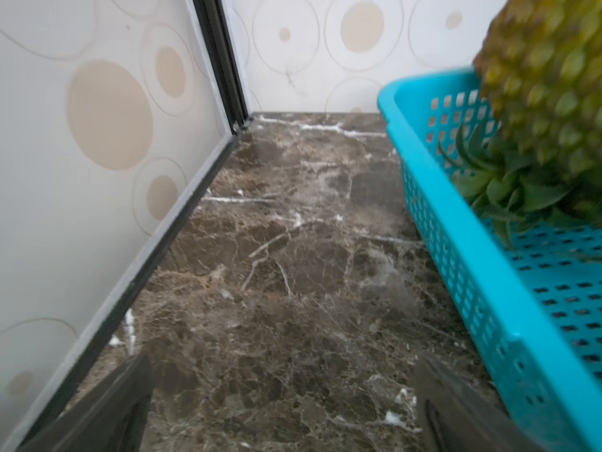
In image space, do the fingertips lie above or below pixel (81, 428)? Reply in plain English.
The fingertips appear above pixel (81, 428) in the photo.

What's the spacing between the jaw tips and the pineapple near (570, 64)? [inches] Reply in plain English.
The distance separating the pineapple near (570, 64) from the fingertips is 8 in.

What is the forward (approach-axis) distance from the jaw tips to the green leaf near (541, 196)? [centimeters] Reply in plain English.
The green leaf near (541, 196) lies ahead of the gripper tips, along the gripper axis, by 11 cm.

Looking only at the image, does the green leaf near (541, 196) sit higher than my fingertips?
Yes.

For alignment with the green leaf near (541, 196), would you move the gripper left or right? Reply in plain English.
The green leaf near (541, 196) lies to the gripper's right.

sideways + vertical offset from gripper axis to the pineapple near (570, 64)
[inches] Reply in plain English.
In the gripper's frame, pointing the fingers straight at the pineapple near (570, 64) calls for a shift of 6 in right and 4 in up.

